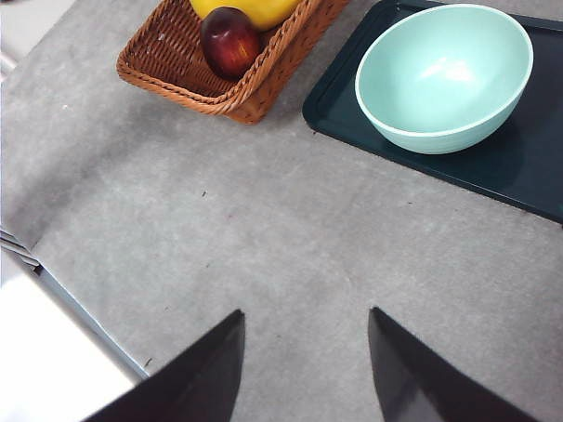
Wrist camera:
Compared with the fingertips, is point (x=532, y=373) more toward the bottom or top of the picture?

Bottom

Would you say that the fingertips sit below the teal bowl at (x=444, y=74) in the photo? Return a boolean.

True

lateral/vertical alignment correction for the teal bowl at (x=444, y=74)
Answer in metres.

0.120 m to the right, 0.059 m up

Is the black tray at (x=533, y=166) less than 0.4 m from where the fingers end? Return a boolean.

True

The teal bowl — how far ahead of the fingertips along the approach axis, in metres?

0.277 m

